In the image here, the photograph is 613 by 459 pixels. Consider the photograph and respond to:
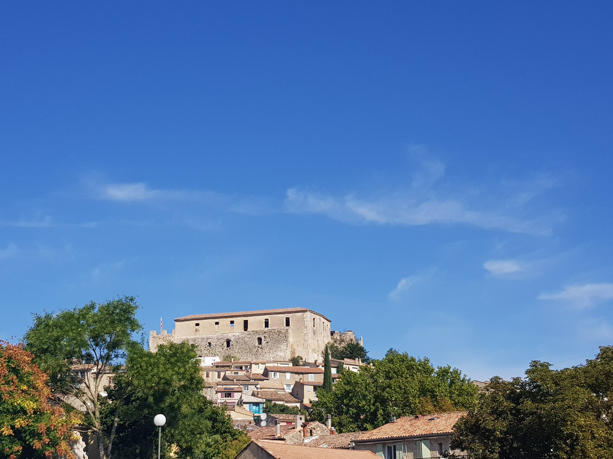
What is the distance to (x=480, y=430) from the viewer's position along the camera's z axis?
30562 millimetres

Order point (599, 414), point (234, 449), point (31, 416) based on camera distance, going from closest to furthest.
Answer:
point (599, 414), point (31, 416), point (234, 449)

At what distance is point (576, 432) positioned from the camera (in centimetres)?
2573

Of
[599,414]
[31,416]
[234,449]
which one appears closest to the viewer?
[599,414]

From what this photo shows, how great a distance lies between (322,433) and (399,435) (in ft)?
58.5

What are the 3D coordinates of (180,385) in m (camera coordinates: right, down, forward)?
(-7.77, 9.58, 42.69)

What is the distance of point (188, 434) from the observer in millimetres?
41719

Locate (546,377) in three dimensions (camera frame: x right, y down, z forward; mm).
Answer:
(9967, 6131, 28781)

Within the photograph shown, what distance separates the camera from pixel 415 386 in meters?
61.3

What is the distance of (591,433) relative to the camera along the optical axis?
85.6 ft

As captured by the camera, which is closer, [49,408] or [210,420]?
[49,408]

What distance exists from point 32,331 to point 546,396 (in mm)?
30406

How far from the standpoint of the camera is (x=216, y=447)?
46531 mm

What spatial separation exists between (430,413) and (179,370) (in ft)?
62.8

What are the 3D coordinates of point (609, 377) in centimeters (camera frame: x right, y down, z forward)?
(1299, 633, 2972)

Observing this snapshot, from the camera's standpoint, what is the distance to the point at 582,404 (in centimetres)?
2712

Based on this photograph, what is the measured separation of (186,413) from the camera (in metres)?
41.5

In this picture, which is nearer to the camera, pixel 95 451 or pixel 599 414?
pixel 599 414

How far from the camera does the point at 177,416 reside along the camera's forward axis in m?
41.8

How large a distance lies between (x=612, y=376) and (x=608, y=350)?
3.46 meters

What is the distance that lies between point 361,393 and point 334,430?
639 cm

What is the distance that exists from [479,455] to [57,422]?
2309 centimetres

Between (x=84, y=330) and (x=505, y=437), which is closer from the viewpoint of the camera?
(x=505, y=437)
